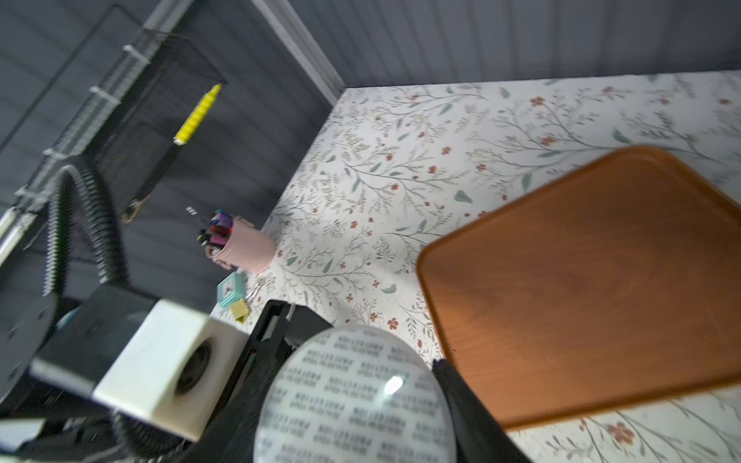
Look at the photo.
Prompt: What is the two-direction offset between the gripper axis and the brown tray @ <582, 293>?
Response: Right by 23.9 centimeters / down by 9.6 centimeters.

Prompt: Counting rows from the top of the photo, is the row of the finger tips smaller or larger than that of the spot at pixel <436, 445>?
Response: Smaller.

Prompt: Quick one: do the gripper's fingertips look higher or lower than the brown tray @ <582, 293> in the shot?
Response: Lower.

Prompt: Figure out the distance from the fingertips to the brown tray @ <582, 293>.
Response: 30.2 centimeters.

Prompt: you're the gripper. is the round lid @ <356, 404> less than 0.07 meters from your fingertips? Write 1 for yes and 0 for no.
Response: 1

